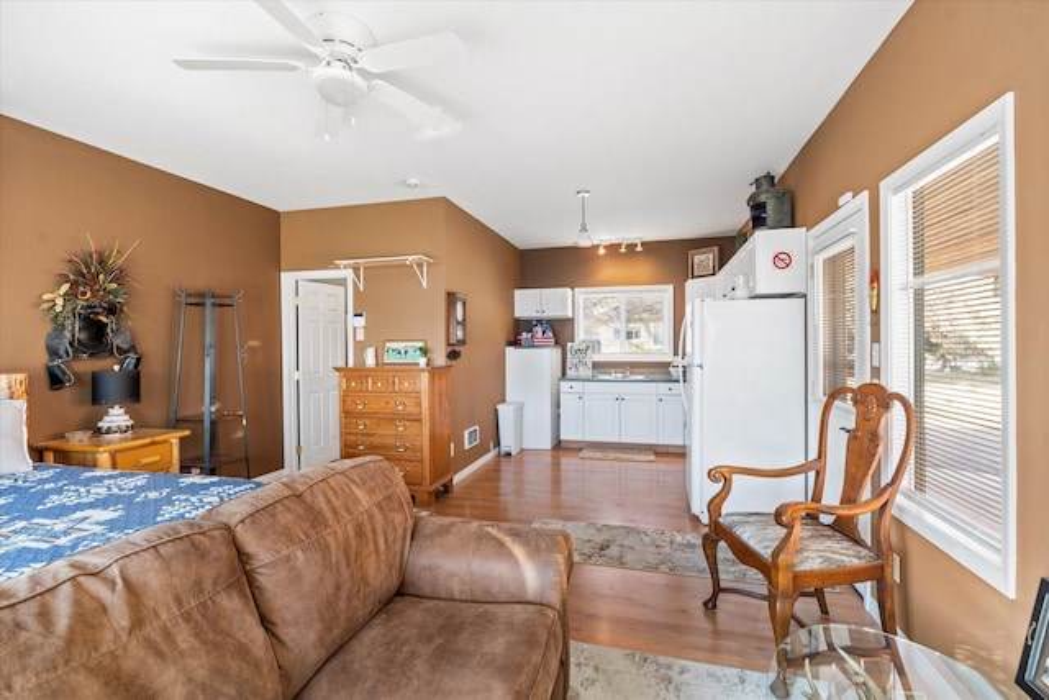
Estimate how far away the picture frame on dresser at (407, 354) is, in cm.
427.0
